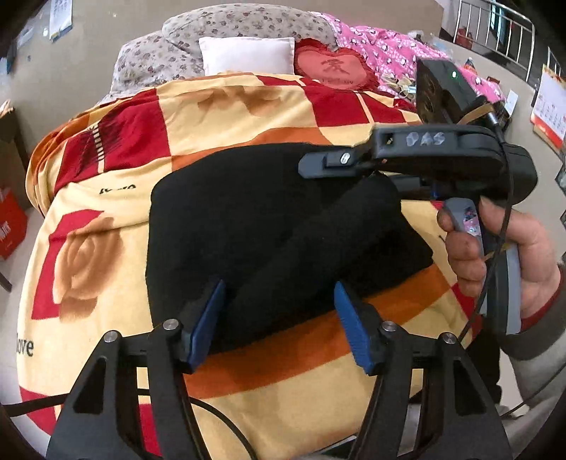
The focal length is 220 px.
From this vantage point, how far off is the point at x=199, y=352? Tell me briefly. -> Somewhere near 7.0 centimetres.
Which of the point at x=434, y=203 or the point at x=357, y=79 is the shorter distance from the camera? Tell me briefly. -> The closer one is the point at x=434, y=203.
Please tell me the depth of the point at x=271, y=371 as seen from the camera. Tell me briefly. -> 12.7 centimetres, roughly.
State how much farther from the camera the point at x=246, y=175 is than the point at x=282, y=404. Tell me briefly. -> Looks like 4.5 centimetres.
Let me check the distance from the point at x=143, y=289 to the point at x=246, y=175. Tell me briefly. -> That's roughly 12.7 centimetres.
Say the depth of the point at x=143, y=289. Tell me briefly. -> 15.2 centimetres from the camera.
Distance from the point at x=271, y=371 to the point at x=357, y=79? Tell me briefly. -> They're about 106.7 centimetres apart.
